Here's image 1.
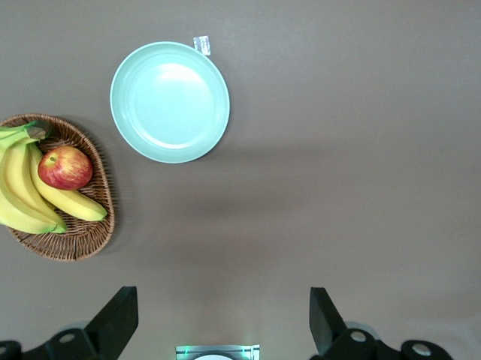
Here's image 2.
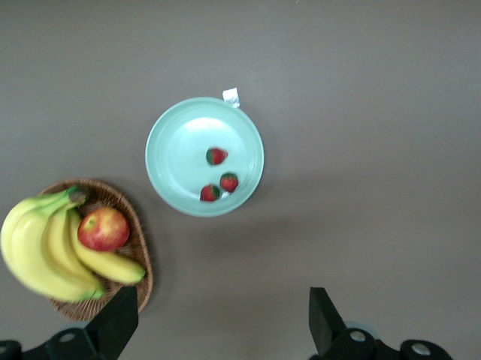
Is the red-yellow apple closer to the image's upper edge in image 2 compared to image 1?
no
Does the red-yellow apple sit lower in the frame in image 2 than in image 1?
yes
